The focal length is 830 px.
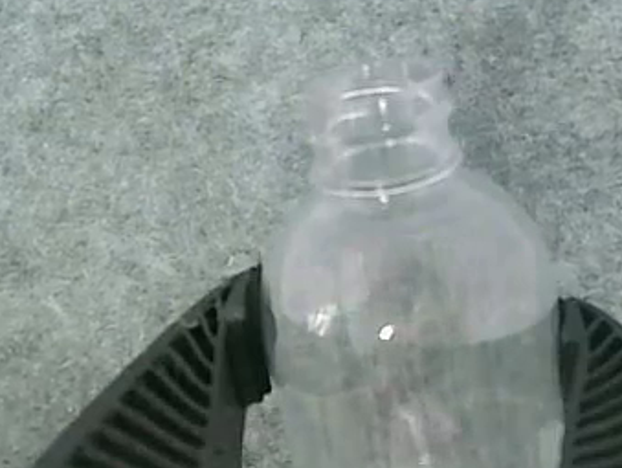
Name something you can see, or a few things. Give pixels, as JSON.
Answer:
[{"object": "clear plastic bottle", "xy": [408, 345]}]

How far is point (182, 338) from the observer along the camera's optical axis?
12.5 cm

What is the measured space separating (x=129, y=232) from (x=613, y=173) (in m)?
0.134

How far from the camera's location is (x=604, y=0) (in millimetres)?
232

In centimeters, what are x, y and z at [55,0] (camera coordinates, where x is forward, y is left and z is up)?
(25.2, 7.6, 7.0)

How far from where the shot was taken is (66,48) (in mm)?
250

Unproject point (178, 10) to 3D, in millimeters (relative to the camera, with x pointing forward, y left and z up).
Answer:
(246, 39, 66)

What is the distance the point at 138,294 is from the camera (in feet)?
0.752

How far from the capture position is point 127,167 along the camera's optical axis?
239mm

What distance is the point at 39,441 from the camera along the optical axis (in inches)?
8.85

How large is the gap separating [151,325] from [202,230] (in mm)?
28

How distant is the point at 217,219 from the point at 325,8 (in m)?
0.069

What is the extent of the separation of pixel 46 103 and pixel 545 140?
0.474 feet

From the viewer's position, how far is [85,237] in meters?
0.236

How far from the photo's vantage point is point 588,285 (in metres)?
0.215
